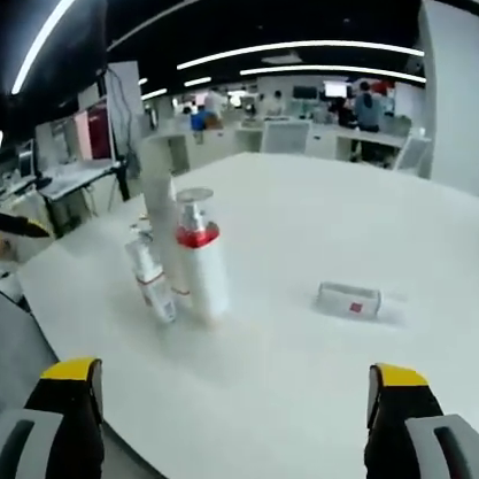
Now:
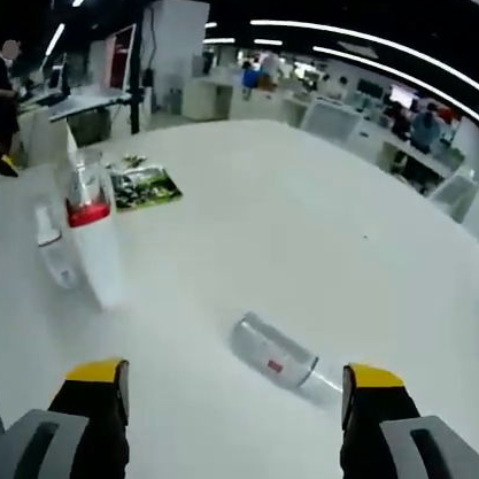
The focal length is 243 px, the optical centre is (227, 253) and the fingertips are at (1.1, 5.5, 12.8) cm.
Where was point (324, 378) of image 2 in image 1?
[389, 302]
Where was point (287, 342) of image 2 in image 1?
[358, 290]
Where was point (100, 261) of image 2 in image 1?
[214, 277]
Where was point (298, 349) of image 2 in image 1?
[366, 292]
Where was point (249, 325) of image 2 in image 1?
[327, 289]
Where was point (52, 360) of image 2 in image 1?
[185, 381]
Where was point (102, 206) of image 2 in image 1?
[214, 228]
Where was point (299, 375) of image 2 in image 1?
[373, 307]
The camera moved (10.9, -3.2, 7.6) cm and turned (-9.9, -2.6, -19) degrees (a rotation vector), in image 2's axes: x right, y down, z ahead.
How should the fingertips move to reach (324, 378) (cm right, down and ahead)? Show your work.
In image 1: (389, 302)
Lens distortion: noticeable, but triangulation still works here
Without the rotation = (389, 302) rotated by (9.9, 2.6, 19) degrees = (381, 312)
Shift in y = 312 - 378 = -66 px
Pixels from centre = 312 - 253 = 59 px
Depth = (focal length * move down - pixels from centre * move ahead) / shift = (243 * (-3.2) - 59 * 7.6) / (-66) = (-777.6 - 448.4) / (-66) = -1226 / (-66) = 18.6 cm
Right of the camera ≈ 8.7 cm
Down from the camera ≈ 11.3 cm
From the fingertips = (right, down, depth) - fingertips = (8.7, 11.3, 18.6) - (1.1, 5.5, 12.8) = (7.6, 5.8, 5.8) cm
Between the fingers? no
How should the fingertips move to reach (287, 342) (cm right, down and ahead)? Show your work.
In image 1: (358, 290)
Lens distortion: too large to triangulate
Estimated depth ≈ 21.1 cm
Right of the camera ≈ 5.5 cm
Down from the camera ≈ 8.3 cm
From the fingertips = (right, down, depth) - fingertips = (5.5, 8.3, 21.1) - (1.1, 5.5, 12.8) = (4.4, 2.8, 8.3) cm
Between the fingers? no
